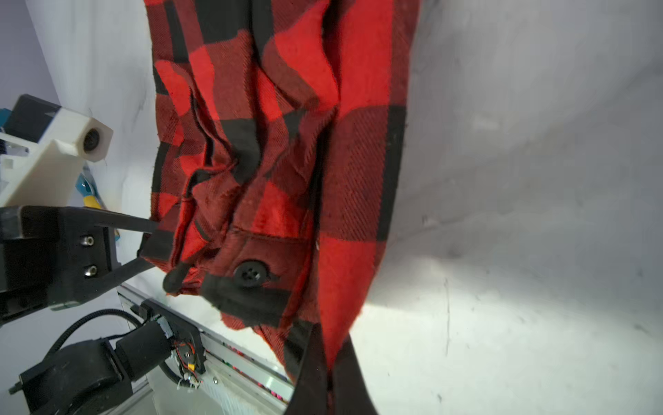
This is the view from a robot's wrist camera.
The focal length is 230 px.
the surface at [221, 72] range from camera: 135 millimeters
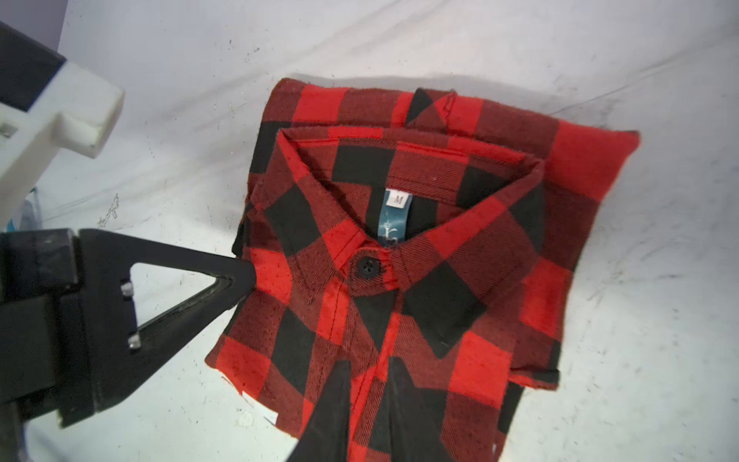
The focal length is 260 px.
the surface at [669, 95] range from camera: 153 millimeters
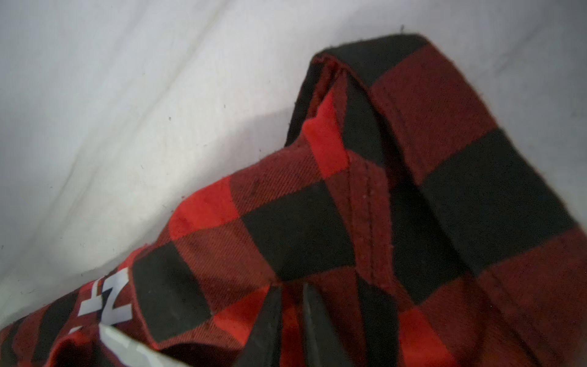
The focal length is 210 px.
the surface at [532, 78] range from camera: 79 millimeters
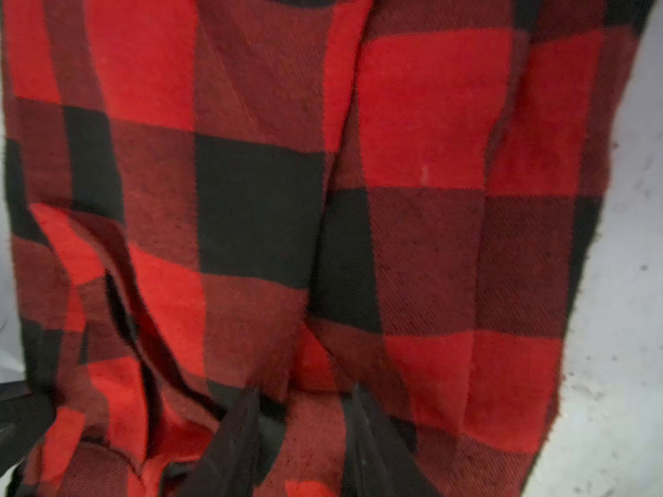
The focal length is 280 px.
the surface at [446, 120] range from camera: 78 millimeters
